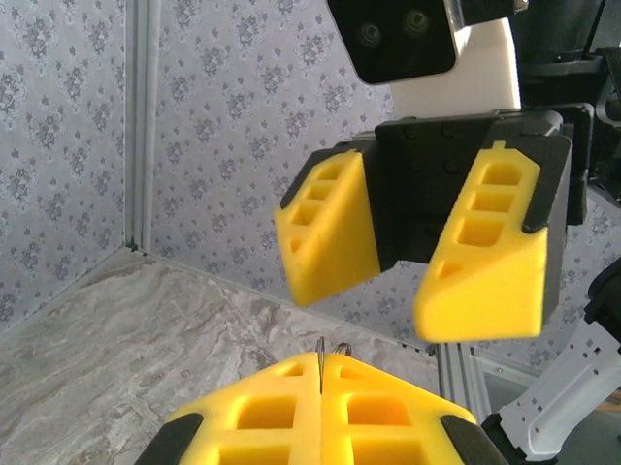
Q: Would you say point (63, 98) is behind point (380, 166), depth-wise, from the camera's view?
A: yes
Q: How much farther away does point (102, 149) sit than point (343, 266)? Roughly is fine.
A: around 547 millimetres
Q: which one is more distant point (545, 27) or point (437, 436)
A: point (545, 27)
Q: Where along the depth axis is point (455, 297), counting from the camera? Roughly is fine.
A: around 97 millimetres
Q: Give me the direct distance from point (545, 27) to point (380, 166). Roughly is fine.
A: around 102 millimetres
